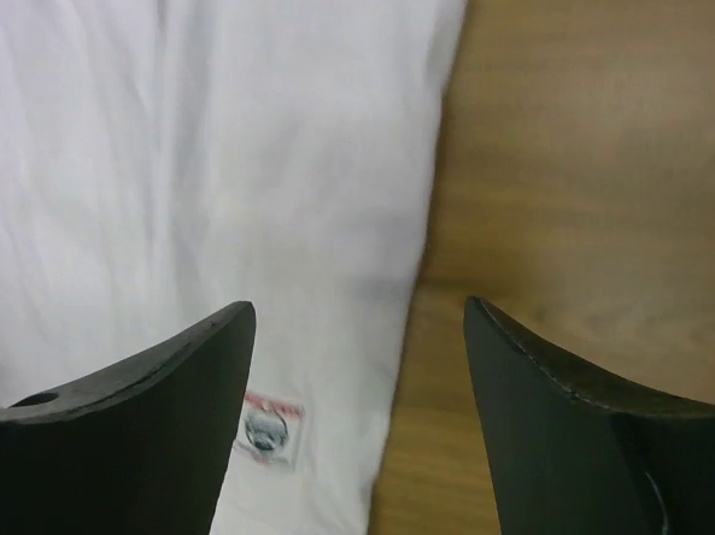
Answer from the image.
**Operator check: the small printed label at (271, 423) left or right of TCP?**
left

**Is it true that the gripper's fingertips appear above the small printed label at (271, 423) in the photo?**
yes

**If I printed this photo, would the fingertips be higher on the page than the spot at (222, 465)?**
yes

